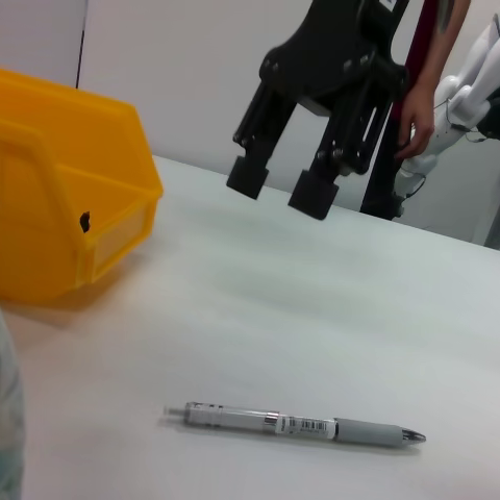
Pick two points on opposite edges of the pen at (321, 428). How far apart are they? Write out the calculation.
True size ≈ 14.9 cm
Edge pixels: (165, 411), (425, 440)
Size in pixels = sqrt((425 - 165)^2 + (440 - 411)^2) = 262 px
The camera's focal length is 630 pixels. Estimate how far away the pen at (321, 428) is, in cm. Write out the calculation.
Depth = focal length * true size / size in pixels = 630 * 14.9 / 262 = 35.8 cm
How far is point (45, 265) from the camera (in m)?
0.39
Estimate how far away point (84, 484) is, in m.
0.29
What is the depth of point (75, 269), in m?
0.39
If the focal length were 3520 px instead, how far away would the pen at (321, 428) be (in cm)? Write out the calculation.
Depth = focal length * true size / size in pixels = 3520 * 14.9 / 262 = 200.2 cm
